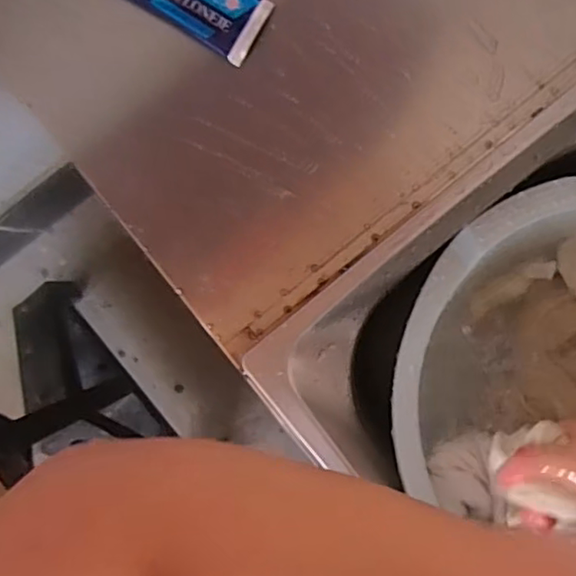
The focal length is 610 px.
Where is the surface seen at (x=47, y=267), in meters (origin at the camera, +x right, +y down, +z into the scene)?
(-0.478, -0.041, 1.278)

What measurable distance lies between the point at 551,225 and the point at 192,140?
11.38 inches

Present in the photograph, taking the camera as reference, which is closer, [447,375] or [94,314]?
[447,375]

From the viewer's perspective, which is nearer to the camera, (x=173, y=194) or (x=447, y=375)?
(x=173, y=194)

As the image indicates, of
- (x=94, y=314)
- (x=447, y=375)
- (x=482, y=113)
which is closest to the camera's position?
(x=482, y=113)

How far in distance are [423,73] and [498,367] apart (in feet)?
0.839

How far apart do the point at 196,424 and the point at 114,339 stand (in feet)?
0.754

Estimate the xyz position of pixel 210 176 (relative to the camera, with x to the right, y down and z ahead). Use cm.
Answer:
(-5.6, -8.2, 45.6)

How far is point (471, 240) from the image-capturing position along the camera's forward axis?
0.474 meters

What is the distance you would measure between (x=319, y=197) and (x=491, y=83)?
0.150 m

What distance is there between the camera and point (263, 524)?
243 millimetres

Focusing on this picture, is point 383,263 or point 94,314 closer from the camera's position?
point 383,263

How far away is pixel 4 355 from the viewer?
1.263 m

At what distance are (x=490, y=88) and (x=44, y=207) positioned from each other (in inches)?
41.69

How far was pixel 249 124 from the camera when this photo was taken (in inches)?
17.83

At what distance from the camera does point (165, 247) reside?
0.460 m

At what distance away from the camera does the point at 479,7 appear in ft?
1.416

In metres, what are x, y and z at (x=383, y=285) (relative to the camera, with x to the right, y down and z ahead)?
(0.072, -0.002, 0.456)

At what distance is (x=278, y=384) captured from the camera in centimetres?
44.7

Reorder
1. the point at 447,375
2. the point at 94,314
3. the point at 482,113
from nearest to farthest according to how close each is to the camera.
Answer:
the point at 482,113, the point at 447,375, the point at 94,314

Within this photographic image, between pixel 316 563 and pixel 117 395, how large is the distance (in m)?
0.959

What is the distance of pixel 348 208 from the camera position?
0.446 m

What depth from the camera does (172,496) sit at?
233 millimetres
